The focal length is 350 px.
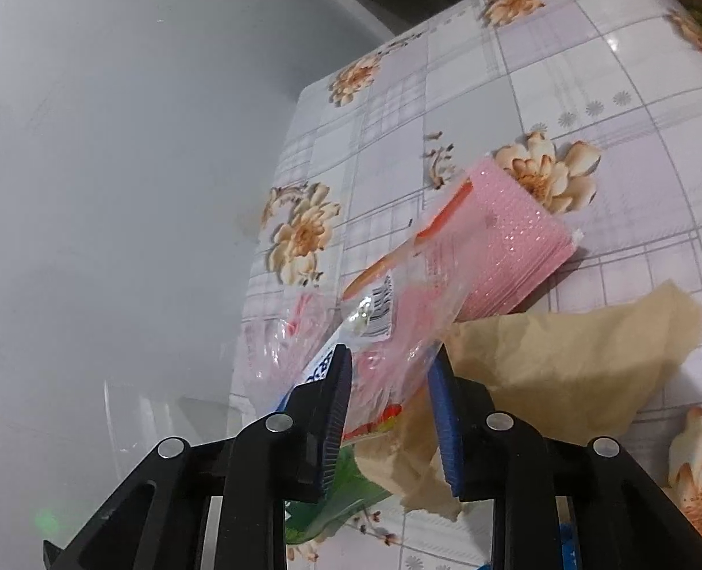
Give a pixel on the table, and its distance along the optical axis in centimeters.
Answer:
[637,121], 15.6 centimeters

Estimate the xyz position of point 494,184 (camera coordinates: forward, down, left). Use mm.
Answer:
(207, -65, -91)

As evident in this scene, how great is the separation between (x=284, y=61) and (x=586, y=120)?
63.3cm

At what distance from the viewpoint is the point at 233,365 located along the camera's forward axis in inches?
17.96

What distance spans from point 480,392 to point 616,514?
0.162ft

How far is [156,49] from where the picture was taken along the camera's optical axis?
435 mm

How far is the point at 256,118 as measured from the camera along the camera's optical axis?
22.29 inches

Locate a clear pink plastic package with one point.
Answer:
[436,266]

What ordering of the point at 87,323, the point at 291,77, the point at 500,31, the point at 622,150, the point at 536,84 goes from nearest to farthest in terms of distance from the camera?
the point at 622,150 → the point at 536,84 → the point at 500,31 → the point at 87,323 → the point at 291,77

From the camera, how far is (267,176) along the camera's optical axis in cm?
57.2

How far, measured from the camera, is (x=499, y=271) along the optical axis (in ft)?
0.613

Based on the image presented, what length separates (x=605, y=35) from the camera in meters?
0.181

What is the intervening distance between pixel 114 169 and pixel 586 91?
0.551m

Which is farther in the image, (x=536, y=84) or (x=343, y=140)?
(x=343, y=140)

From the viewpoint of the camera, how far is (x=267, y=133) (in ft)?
1.904

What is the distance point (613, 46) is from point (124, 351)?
611 mm

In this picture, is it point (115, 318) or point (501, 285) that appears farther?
point (115, 318)

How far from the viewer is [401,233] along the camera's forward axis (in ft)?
0.981

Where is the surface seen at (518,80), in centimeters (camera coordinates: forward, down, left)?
(24.5, -17.8, -14.2)
